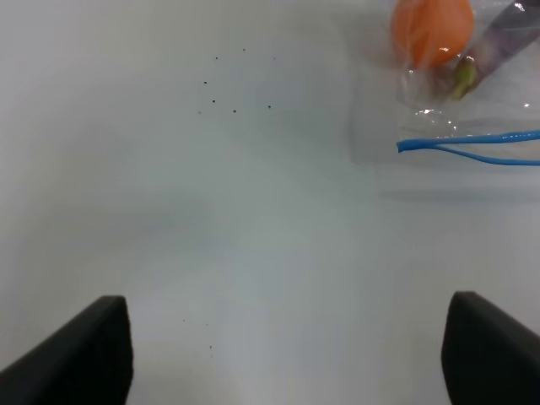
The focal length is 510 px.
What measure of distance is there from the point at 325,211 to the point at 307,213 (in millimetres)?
17

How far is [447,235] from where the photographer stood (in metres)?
0.476

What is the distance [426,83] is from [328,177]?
0.166m

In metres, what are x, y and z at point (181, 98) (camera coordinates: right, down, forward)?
(-0.096, -0.111, 0.531)

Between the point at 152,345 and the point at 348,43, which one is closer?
the point at 152,345

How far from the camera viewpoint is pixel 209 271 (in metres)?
0.449

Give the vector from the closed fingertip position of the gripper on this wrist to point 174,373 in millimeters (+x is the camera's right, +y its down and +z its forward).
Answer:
(-83, 103, 285)

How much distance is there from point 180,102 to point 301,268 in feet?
0.706

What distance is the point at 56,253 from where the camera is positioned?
1.471ft

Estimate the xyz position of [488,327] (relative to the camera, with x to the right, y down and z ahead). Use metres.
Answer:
(0.042, 0.024, 0.101)

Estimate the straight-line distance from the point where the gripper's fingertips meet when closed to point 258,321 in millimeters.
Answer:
315

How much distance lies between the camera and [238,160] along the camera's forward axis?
1.640 feet

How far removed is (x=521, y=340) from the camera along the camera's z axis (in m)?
0.096

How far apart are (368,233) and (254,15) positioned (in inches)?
11.62

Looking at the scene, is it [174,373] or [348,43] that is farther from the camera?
[348,43]

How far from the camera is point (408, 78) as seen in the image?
0.563m

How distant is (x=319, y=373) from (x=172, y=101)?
0.303 m

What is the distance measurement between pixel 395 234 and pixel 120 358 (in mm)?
385

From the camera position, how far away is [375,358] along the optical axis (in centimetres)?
42.0

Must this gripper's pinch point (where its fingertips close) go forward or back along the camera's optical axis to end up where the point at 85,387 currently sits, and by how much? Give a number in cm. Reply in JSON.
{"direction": "back", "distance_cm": 2.5}

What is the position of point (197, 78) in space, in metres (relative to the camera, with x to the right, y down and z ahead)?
(-0.083, -0.136, 0.545)

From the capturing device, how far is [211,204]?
1.566 feet

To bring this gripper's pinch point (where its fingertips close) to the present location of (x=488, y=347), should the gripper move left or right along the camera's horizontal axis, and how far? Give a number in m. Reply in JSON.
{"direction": "right", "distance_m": 0.038}

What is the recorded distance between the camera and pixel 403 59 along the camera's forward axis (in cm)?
57.7
